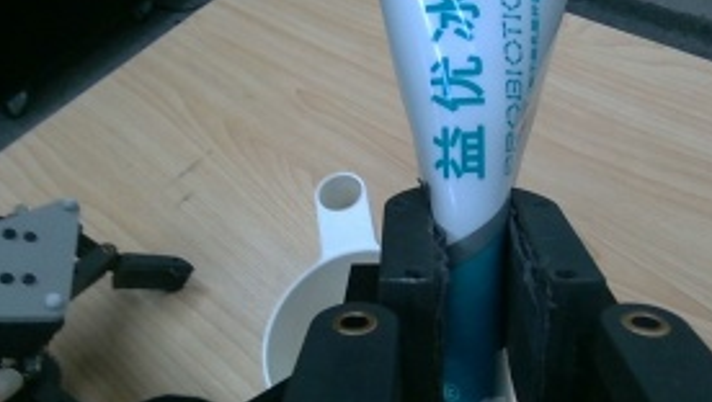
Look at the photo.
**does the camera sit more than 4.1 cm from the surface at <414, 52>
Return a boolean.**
True

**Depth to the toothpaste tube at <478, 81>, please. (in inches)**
3.2

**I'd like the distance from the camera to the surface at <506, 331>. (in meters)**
0.092

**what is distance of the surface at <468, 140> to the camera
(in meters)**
0.084

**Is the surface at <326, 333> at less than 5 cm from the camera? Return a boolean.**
False

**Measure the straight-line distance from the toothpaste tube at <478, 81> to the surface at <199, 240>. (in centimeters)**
31.9

